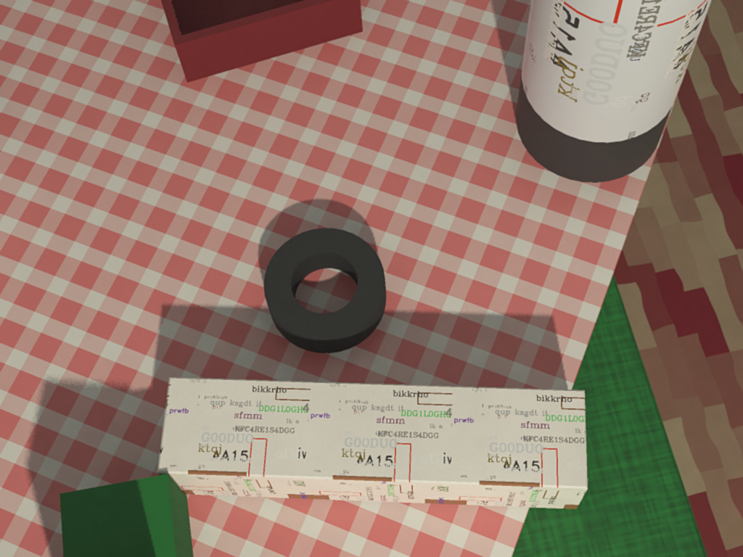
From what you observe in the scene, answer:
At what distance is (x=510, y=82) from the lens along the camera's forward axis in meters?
0.602

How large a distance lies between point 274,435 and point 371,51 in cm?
23.3

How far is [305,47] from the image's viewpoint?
616 millimetres

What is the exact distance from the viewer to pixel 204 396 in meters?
0.495

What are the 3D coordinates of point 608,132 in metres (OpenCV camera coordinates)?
(0.111, -0.069, 0.530)

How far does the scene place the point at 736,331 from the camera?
145.7 centimetres

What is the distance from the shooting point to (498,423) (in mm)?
485

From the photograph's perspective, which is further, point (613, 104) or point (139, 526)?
point (613, 104)

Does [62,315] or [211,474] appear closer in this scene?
[211,474]

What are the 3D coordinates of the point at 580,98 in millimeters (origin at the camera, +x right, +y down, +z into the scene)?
(94, -82, 511)

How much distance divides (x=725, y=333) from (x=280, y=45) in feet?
3.307

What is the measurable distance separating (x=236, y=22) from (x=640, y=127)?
0.212 m

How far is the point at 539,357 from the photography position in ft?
1.767

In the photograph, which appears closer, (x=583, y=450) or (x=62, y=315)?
(x=583, y=450)

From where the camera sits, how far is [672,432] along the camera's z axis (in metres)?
1.407

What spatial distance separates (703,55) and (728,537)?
0.692 meters

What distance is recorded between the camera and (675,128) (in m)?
1.583
